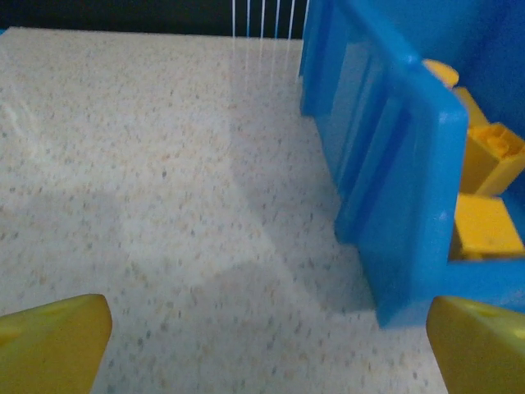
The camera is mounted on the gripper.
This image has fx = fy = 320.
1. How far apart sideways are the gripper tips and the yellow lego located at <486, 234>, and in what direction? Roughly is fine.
The side offset from the fingertips to the yellow lego located at <486, 234> works out to 4 inches right.
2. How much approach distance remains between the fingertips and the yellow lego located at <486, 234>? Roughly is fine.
The along-axis distance from the fingertips to the yellow lego located at <486, 234> works out to 3 inches.
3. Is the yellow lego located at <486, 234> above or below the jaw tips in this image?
The yellow lego located at <486, 234> appears above the jaw tips in the image.
